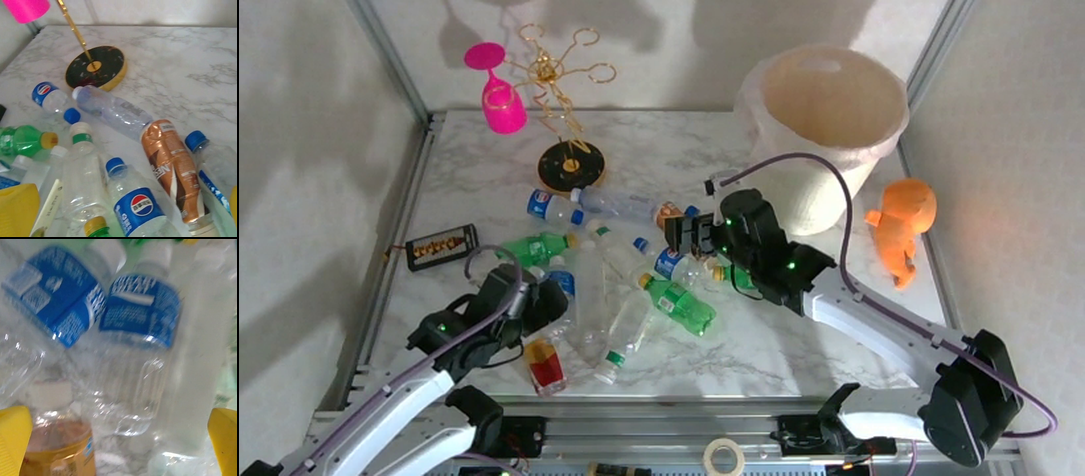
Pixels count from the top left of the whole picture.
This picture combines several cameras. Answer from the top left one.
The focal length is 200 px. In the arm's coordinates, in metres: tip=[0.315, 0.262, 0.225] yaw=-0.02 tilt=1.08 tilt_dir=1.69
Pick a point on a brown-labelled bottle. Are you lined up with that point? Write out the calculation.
Brown-labelled bottle: pixel (172, 165)
Spot straight below the gripper: (169, 234)
Gap right in the image ≈ 0.013 m
Gap up in the image ≈ 0.074 m
Image right, in the arm's axes = (cos(yaw), sin(yaw)) = (cos(-0.02), sin(-0.02)) = (1.000, -0.020)
Image up, in the arm's axes = (-sin(yaw), cos(yaw)) = (0.020, 1.000)
Move = gap right × image right + gap up × image up = 0.013 × (1.000, -0.020) + 0.074 × (0.020, 1.000) = (0.014, 0.074) m
Goal = tip + move = (0.315, 0.262) + (0.014, 0.074) = (0.329, 0.336) m
Length of the move = √(0.014² + 0.074²) = 0.075 m
Lined up (within 0.02 m)? 0.075 ≥ 0.02, so no
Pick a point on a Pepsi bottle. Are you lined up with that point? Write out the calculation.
Pepsi bottle: pixel (141, 207)
Spot straight below the gripper: (169, 234)
Gap right in the image ≈ -0.030 m
Gap up in the image ≈ 0.025 m
Image right, in the arm's axes = (cos(yaw), sin(yaw)) = (cos(-0.02), sin(-0.02)) = (1.000, -0.020)
Image up, in the arm's axes = (-sin(yaw), cos(yaw)) = (0.020, 1.000)
Move = gap right × image right + gap up × image up = -0.030 × (1.000, -0.020) + 0.025 × (0.020, 1.000) = (-0.029, 0.026) m
Goal = tip + move = (0.315, 0.262) + (-0.029, 0.026) = (0.286, 0.288) m
Length of the move = √((-0.029)² + 0.026²) = 0.039 m
Lined up (within 0.02 m)? 0.039 ≥ 0.02, so no
